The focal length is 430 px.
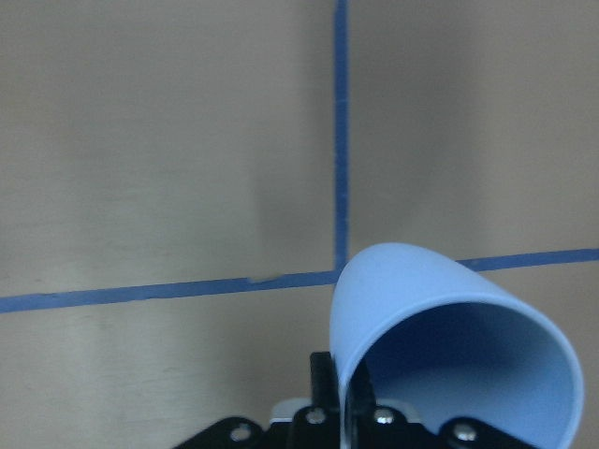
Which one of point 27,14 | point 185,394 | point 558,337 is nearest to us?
point 558,337

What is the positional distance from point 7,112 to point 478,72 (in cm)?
32.6

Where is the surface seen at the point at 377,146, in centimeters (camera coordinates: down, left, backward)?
(-5.7, -5.4, -31.6)

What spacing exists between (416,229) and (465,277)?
14.5 cm

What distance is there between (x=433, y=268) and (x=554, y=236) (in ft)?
0.689

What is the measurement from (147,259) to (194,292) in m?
0.040

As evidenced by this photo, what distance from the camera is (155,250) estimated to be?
301 millimetres

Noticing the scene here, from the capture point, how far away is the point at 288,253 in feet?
1.035

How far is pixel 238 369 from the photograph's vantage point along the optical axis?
0.320 meters

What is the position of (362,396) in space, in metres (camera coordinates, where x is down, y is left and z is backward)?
(0.051, -0.017, -0.127)

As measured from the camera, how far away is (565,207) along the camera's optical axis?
0.345 meters

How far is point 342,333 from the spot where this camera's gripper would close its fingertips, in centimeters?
1.8

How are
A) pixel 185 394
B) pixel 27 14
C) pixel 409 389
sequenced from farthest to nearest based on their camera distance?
pixel 185 394, pixel 27 14, pixel 409 389

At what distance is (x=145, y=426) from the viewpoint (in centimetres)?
31.5

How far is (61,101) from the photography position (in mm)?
281

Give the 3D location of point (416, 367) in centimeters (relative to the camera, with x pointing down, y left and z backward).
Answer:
(7.2, -5.6, -21.7)

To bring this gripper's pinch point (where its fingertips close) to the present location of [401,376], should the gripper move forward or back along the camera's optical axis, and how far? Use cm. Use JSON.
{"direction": "forward", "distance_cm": 5.4}

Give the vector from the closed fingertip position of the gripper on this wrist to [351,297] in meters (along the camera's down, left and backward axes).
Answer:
(-0.026, -0.009, -0.028)

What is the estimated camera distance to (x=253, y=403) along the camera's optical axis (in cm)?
32.5

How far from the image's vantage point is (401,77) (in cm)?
31.3

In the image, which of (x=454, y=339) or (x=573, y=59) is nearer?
(x=454, y=339)

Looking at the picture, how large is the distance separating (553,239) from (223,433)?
12.96 inches

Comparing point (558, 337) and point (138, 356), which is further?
point (138, 356)

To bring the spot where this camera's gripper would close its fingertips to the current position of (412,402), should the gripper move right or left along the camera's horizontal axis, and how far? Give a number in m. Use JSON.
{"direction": "right", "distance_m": 0.038}

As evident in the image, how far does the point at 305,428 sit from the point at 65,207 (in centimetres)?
24.9

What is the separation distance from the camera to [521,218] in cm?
34.0
